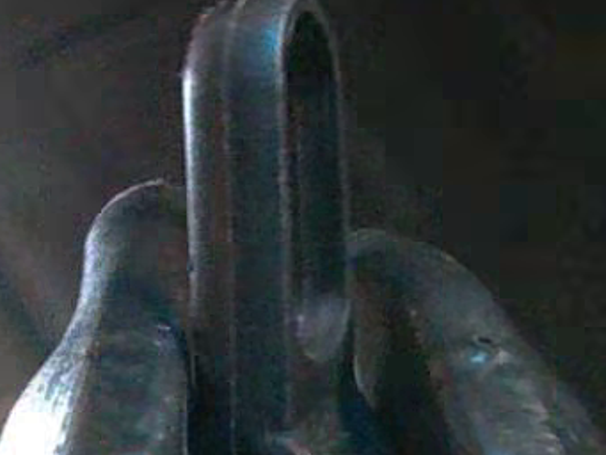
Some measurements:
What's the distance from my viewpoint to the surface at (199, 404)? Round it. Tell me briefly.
The z-distance from the camera to the surface at (199, 404) is 3 in.

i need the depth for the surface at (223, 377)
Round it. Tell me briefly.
The distance between the lens and the surface at (223, 377) is 3 in.

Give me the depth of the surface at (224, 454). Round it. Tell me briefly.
The distance between the lens and the surface at (224, 454) is 3 in.

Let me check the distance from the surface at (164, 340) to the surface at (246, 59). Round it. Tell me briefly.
The estimated distance from the surface at (246, 59) to the surface at (164, 340) is 1 in.

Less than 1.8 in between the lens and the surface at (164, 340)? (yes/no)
no

